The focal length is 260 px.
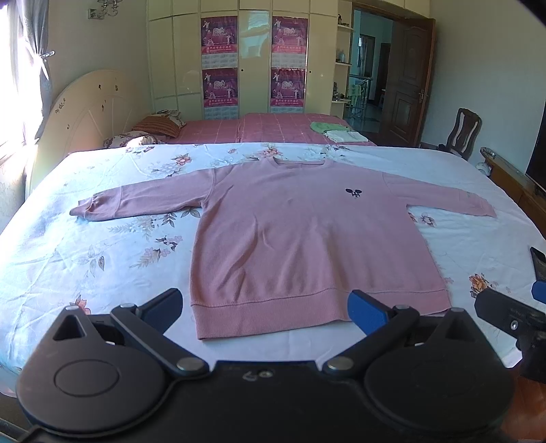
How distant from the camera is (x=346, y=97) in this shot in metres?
2.96

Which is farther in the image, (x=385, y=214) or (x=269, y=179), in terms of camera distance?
(x=269, y=179)

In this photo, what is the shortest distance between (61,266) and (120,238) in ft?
0.51

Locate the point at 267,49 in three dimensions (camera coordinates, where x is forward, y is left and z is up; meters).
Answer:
(2.219, -0.004, 1.952)

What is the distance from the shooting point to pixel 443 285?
39.1 centimetres

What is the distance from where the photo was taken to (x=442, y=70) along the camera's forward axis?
204.0 cm

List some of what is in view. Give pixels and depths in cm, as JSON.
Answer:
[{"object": "floral bedsheet", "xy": [102, 245], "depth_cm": 46.1}, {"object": "pink sweater", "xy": [300, 239], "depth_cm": 49.1}]

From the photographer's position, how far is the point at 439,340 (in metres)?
0.06

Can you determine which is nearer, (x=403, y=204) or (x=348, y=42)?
(x=403, y=204)

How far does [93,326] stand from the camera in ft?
0.23

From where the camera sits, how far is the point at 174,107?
250.7 cm

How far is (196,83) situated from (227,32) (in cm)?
67.1

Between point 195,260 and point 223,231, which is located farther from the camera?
point 223,231

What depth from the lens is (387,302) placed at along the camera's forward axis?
37.4cm

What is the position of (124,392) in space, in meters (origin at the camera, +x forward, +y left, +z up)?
(0.044, 0.033, -0.038)

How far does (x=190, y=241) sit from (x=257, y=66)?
8.473 ft

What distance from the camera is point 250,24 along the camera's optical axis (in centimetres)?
200.2

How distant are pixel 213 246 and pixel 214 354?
216mm
